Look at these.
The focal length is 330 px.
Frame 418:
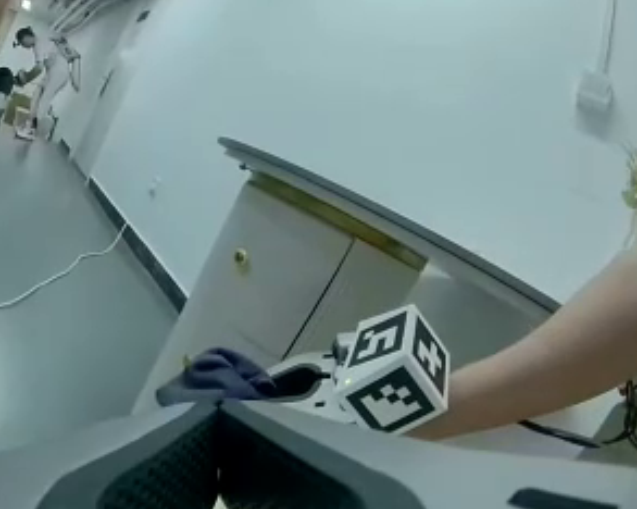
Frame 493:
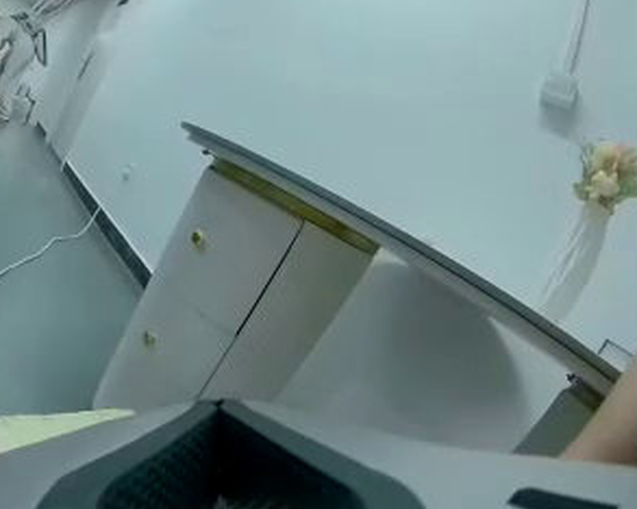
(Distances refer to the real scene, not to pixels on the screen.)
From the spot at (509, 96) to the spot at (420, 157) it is 0.31 m.
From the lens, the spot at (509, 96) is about 0.86 m away.
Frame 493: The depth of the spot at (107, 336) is 0.95 m.
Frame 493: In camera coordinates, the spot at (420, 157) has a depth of 0.96 m.
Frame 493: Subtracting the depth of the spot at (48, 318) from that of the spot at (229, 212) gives -0.29 m.
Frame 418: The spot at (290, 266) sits 0.51 m from the camera.
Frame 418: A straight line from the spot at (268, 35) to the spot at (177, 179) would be 0.89 m long.
